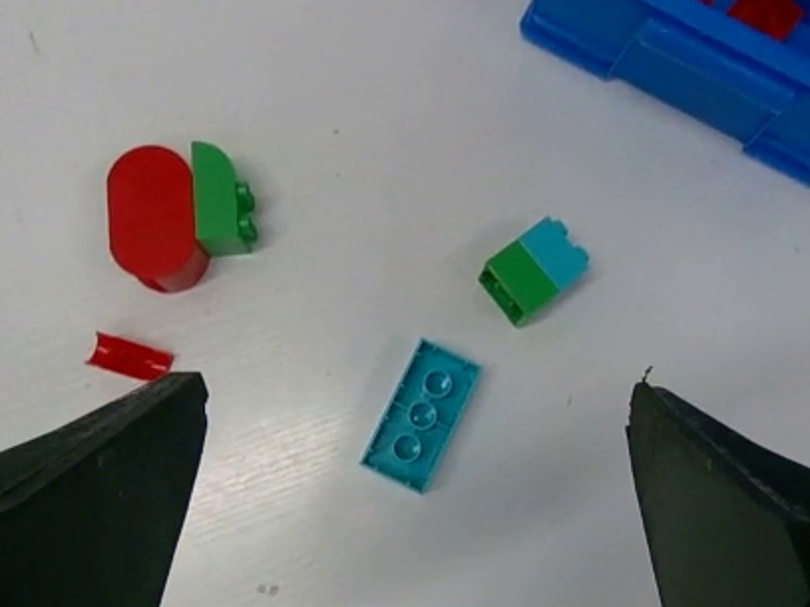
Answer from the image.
Operator: To get the small green square plastic brick at <225, 198> centred in the shot as soon as possible, should the camera turn right or left?
A) left B) right
Robot: A
Operator: If the image were cropped to keep only x >= width / 2, would the small green square plastic brick at <225, 198> be cut out?
A) no B) yes
Robot: B
